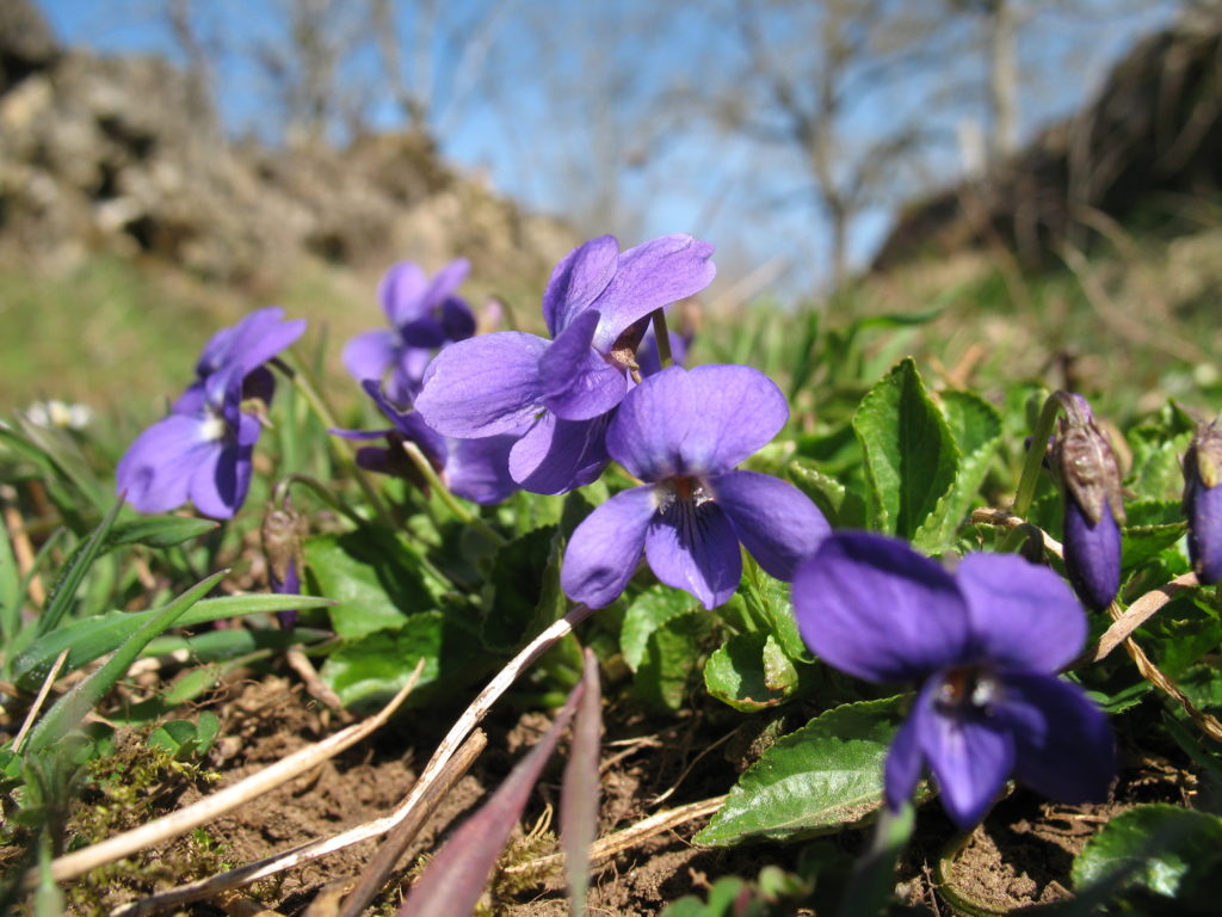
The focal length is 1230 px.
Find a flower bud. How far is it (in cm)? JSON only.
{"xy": [1090, 503], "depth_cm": 9.9}
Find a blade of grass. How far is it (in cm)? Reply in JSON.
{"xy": [111, 670], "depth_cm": 11.4}
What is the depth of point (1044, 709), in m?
0.09
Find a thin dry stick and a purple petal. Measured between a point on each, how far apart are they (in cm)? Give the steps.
Thin dry stick: at (220, 799), depth: about 10.2 cm
Purple petal: at (880, 609), depth: about 8.6 cm
Difference in the image plane: about 5.4 cm
Depth difference = 10.2 - 8.6 = 1.6 cm
Straight-line distance = sqrt(difference in the image plane^2 + depth difference^2) = sqrt(5.4^2 + 1.6^2) = 5.6 cm
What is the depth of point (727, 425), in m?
0.10
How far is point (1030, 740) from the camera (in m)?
0.09
